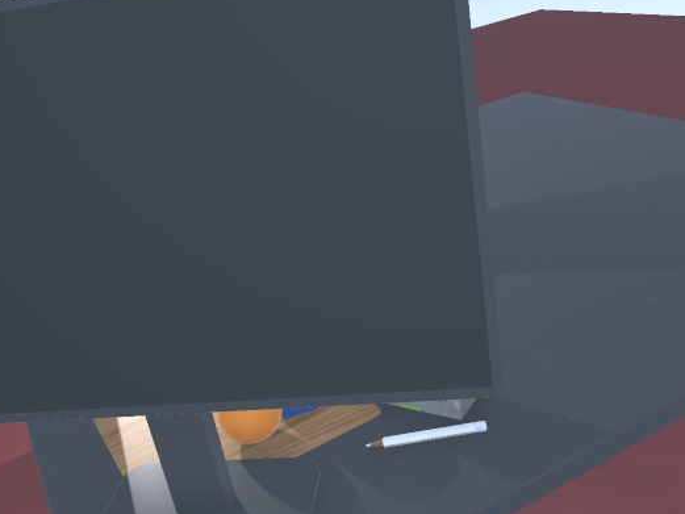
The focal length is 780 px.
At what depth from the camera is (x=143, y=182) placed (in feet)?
1.990

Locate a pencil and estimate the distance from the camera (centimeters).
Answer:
(430, 434), 82.6 centimeters

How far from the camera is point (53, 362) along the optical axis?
69.7cm

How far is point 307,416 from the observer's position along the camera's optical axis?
903 millimetres

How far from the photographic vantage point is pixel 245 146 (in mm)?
583

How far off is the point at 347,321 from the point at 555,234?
686mm

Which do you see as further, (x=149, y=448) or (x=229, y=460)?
(x=149, y=448)

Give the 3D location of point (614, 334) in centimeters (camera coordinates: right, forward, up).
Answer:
(33.1, 95.6, -9.5)

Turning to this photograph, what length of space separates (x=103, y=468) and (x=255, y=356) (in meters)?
0.326

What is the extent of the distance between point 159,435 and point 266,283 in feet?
0.689

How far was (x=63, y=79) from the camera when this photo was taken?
0.578m

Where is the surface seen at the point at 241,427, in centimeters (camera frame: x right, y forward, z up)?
(-10.9, 83.7, -18.5)

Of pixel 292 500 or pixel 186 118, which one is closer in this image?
pixel 186 118

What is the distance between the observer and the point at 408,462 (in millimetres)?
805

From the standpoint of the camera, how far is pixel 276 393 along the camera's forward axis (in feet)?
2.234

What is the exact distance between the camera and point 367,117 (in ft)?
1.843

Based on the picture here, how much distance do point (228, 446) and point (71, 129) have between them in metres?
0.427

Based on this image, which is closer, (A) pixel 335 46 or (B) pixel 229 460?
(A) pixel 335 46
